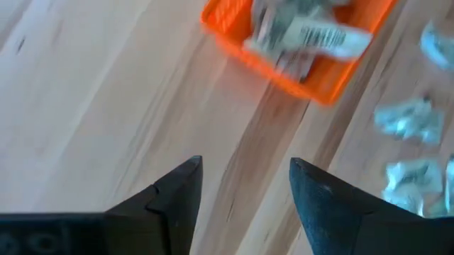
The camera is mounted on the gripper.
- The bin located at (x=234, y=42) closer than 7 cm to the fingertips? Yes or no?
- No.
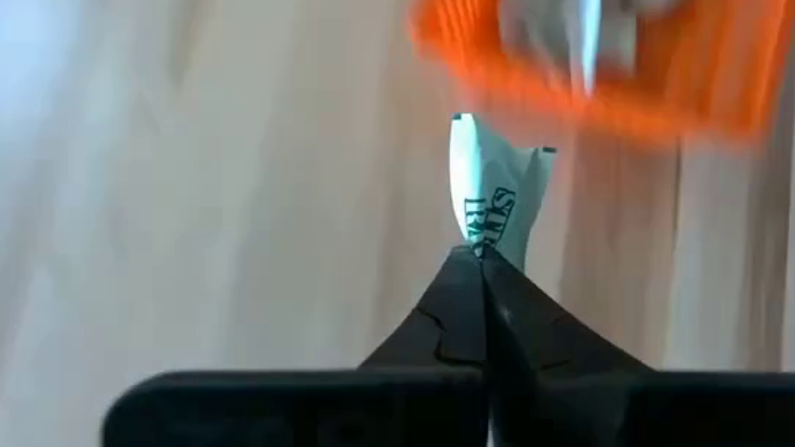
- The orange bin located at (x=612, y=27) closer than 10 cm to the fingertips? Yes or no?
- No.
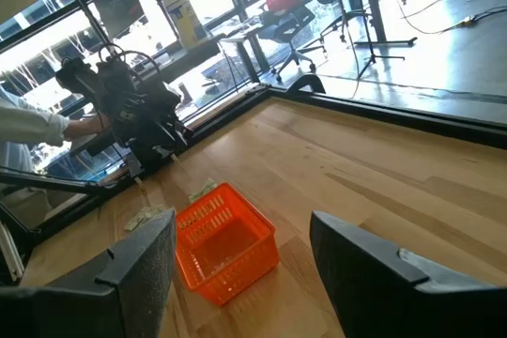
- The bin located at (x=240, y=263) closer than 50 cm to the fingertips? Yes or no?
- Yes.
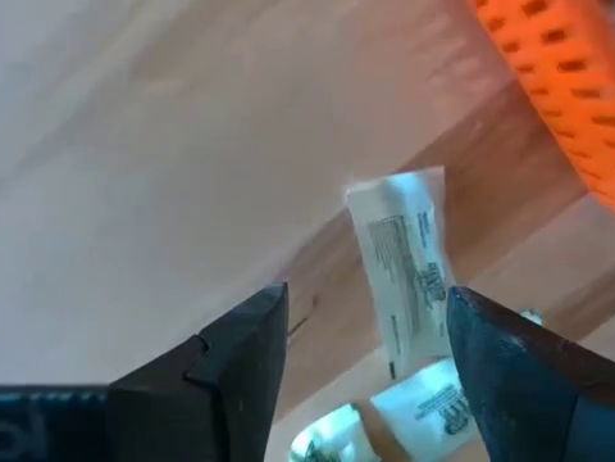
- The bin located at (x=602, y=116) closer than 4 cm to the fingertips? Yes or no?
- No.
